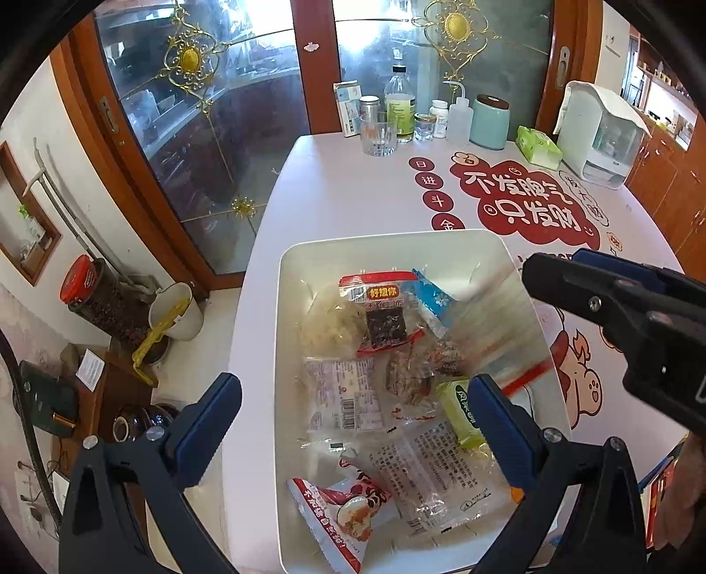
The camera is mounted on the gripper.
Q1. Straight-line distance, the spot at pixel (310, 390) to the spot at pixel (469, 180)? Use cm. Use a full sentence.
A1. The segment joining the spot at pixel (310, 390) and the spot at pixel (469, 180) has a length of 48.6 centimetres.

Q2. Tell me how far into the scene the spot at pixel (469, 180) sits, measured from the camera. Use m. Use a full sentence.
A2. In camera coordinates, the spot at pixel (469, 180) has a depth of 0.475 metres.

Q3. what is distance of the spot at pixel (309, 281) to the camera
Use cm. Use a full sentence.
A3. From the viewpoint of this photo, the spot at pixel (309, 281) is 31.8 centimetres away.

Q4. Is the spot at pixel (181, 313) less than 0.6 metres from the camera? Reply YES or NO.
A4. NO

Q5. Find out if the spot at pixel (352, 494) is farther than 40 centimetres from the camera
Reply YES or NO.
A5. NO

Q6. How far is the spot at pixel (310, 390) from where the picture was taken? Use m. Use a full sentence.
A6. Along the camera's viewing axis, the spot at pixel (310, 390) is 0.251 metres out.

